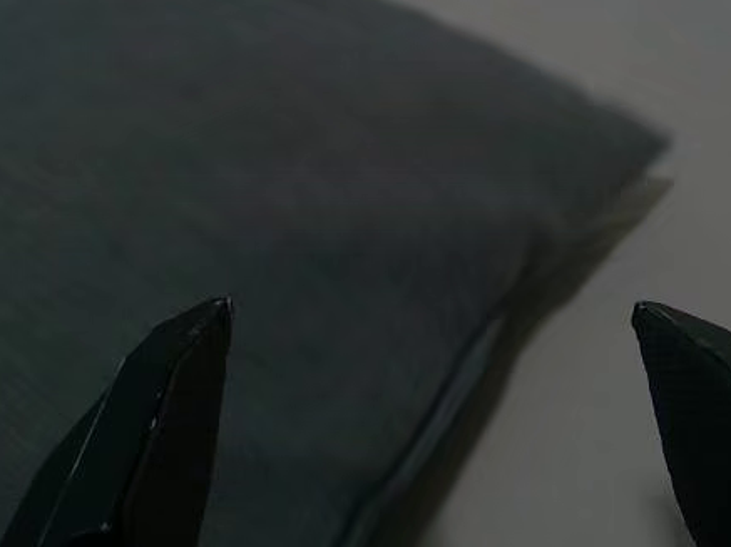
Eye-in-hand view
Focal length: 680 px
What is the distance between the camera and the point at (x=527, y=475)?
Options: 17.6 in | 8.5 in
8.5 in
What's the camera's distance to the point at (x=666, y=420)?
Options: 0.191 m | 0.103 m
0.103 m
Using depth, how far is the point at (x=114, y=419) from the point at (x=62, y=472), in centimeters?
0.8 cm.
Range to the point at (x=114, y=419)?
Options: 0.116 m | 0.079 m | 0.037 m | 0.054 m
0.079 m
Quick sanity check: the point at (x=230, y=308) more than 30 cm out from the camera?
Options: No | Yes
No
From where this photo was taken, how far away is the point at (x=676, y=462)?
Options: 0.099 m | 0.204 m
0.099 m
